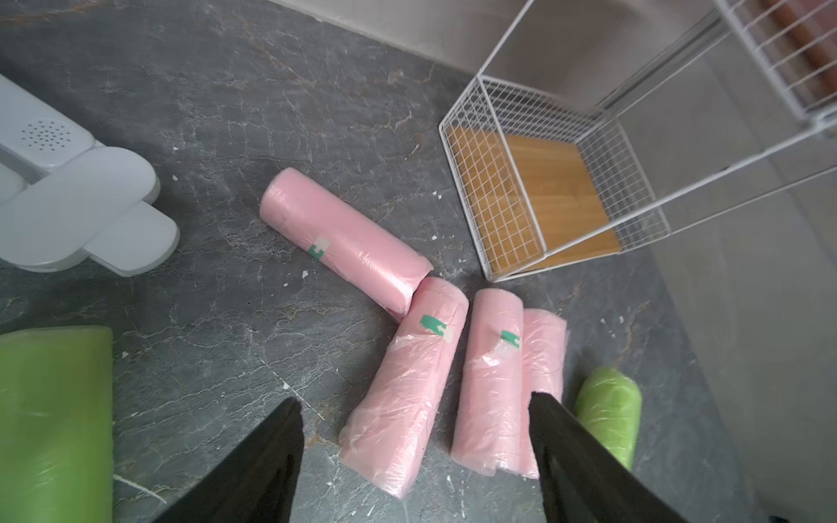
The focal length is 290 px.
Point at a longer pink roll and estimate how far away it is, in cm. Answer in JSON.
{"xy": [486, 436], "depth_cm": 21.7}
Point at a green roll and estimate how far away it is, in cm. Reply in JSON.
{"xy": [608, 405], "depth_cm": 29.3}
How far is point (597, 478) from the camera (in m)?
0.07
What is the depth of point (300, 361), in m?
0.21
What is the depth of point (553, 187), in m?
0.44
